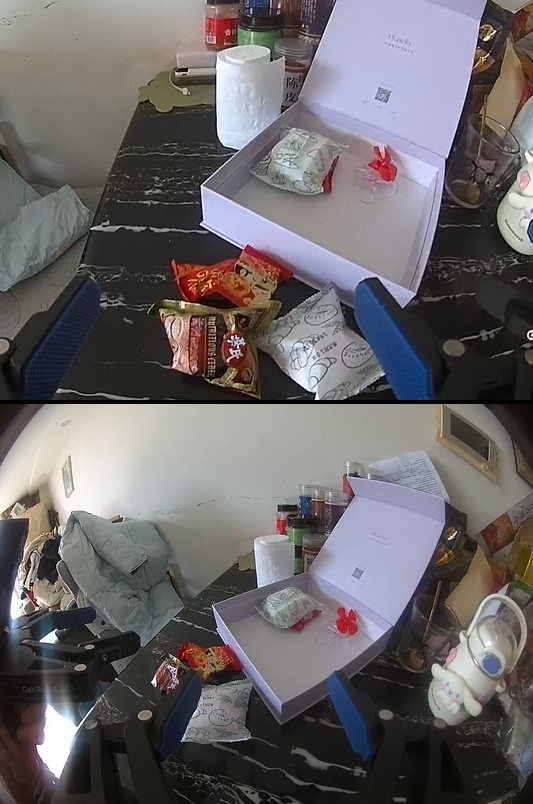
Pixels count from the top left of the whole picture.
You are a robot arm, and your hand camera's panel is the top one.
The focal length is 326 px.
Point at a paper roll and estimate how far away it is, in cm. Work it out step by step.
Pixel: (246, 93)
Opposite edges: (215, 97), (282, 97)
Span in pixels = 282 - 215 = 67 px
Actual span ~ 8.7 cm
Distance from the camera = focal length * actual span / span in pixels = 326 * 8.7 / 67 = 42.3 cm
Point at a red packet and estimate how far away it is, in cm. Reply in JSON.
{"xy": [225, 278], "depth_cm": 26.6}
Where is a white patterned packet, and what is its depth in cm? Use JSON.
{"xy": [325, 350], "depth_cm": 20.3}
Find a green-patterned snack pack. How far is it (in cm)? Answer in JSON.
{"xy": [299, 165], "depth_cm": 35.5}
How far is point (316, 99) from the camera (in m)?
0.433
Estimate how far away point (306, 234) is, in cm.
33.9
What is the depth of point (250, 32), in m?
0.459
